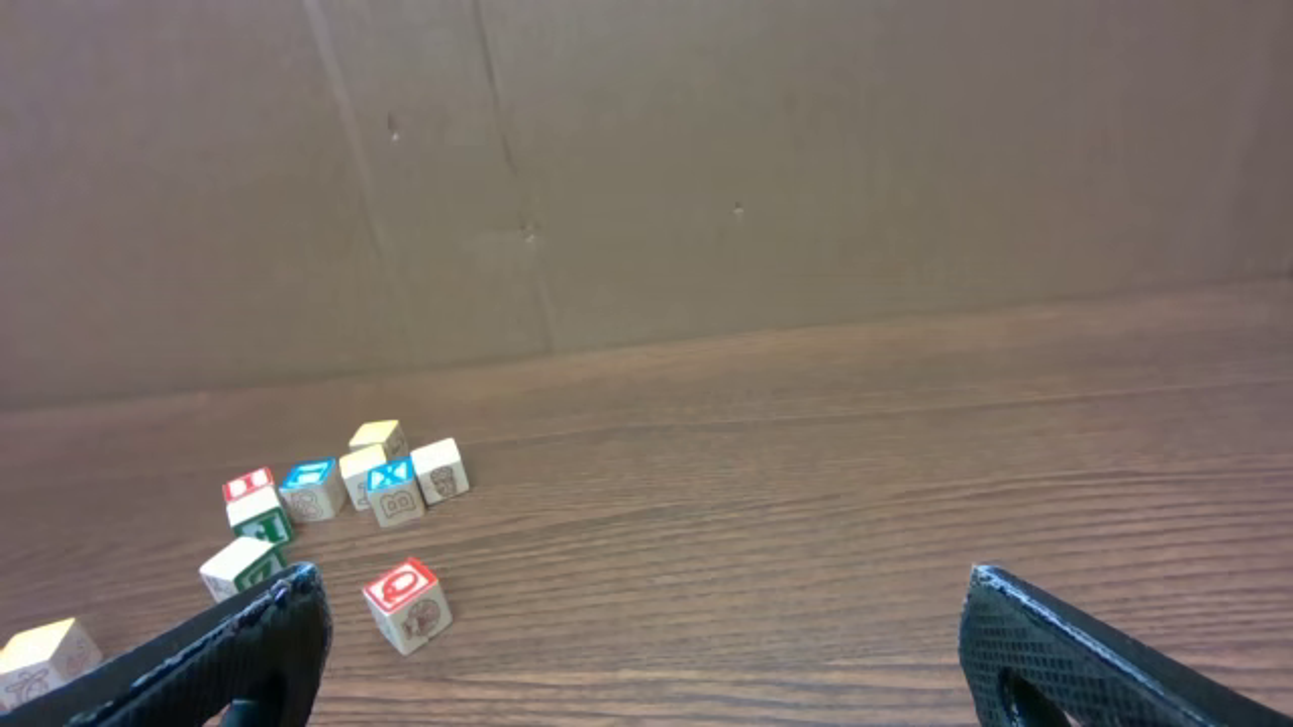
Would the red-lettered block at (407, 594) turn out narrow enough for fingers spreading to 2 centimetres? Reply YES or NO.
NO

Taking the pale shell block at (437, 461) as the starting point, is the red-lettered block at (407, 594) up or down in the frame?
down

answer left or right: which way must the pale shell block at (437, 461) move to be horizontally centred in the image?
right

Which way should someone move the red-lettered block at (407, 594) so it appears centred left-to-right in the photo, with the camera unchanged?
right

